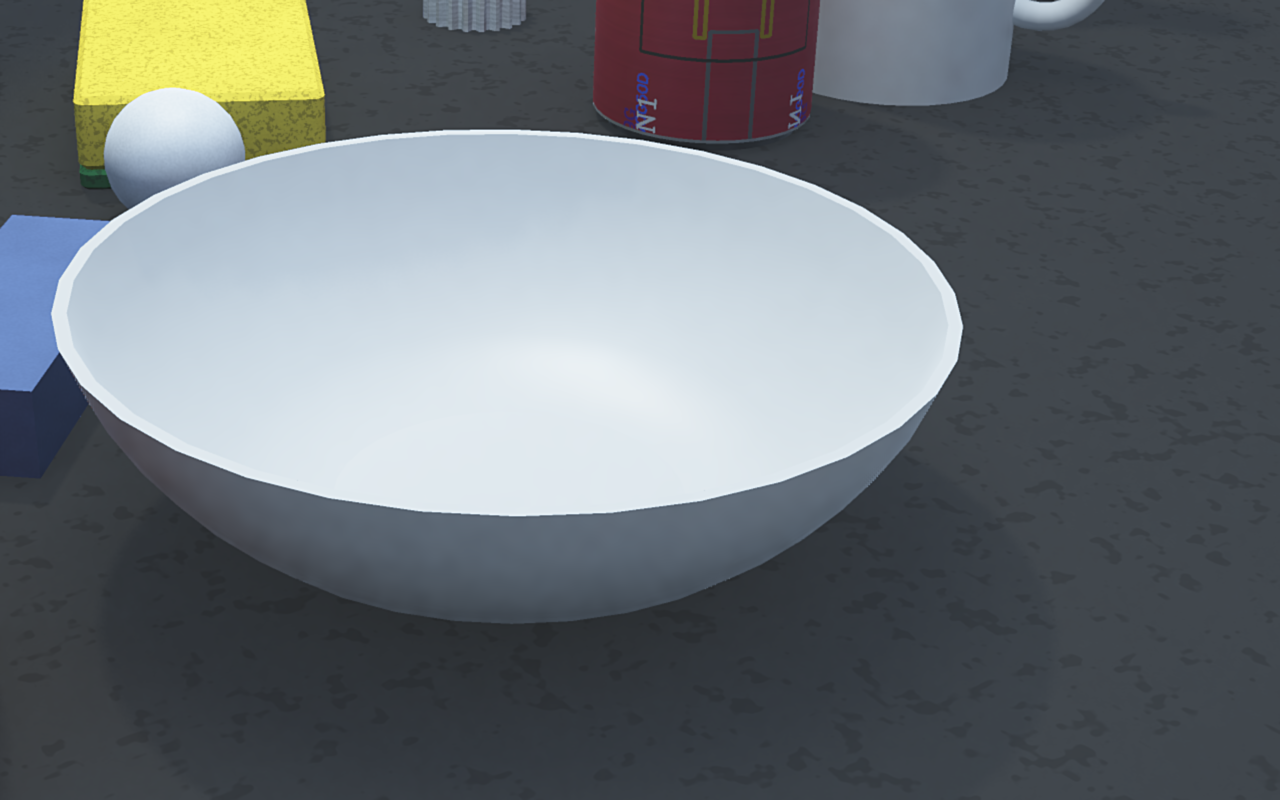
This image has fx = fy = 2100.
Q1. What depth does the camera see the bowl located at (506,364) at?
A1. Roughly 20.6 inches from the viewpoint.

Q2. How far away does the ball located at (168,143) sit from the point where this was shot?
A2. The camera is 23.1 inches from the ball located at (168,143).

Q3. Find the real distance, not the image one, between the sponge located at (204,59) and the ball located at (168,143).
A3. About 3.1 inches, straight-line.

Q4. quick check: the spot at pixel (1103,250) or the spot at pixel (843,62) closer to cam?
A4. It's the spot at pixel (1103,250).

Q5. depth from camera for the spot at pixel (51,328)
A5. I'd say 19.7 inches.

Q6. Let me know the depth of the spot at pixel (746,66).
A6. Approximately 26.4 inches.

Q7. Who's closer to the camera, the spot at pixel (336,184) or the sponge located at (204,59)?
A7. Pretty sure it's the spot at pixel (336,184).

Q8. Quick one: depth of the spot at pixel (545,500)?
A8. 18.7 inches.

